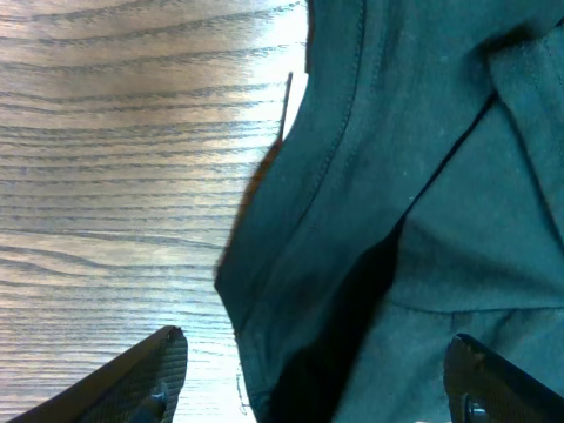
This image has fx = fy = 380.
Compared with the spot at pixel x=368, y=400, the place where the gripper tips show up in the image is higher.
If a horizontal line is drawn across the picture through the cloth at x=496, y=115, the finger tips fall below it.
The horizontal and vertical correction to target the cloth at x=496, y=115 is 2.9 inches right and 1.6 inches up.
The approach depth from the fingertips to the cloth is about 3.4 inches.
